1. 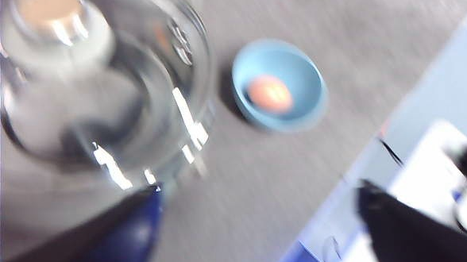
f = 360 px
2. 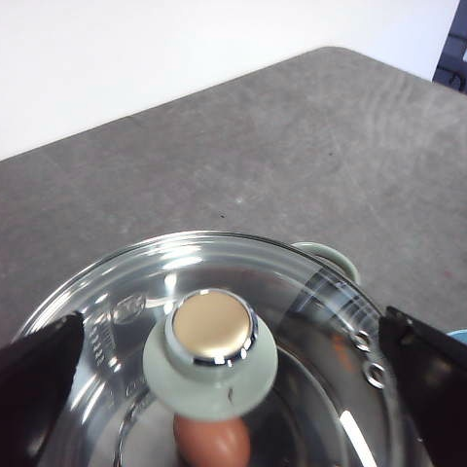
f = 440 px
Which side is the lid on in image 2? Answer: right
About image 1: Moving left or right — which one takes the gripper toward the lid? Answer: left
